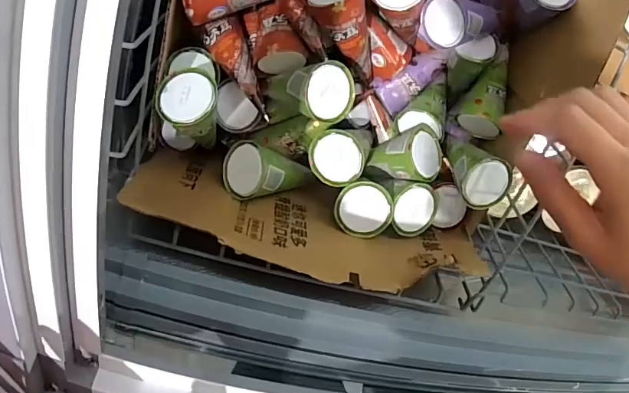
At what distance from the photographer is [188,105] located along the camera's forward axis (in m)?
0.419

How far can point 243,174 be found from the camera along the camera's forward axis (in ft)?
1.560

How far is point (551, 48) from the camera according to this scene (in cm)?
42.8

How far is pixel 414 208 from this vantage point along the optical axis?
1.656 feet

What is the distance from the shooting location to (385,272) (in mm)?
455

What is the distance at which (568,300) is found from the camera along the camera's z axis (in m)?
0.503

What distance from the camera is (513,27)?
0.501 m
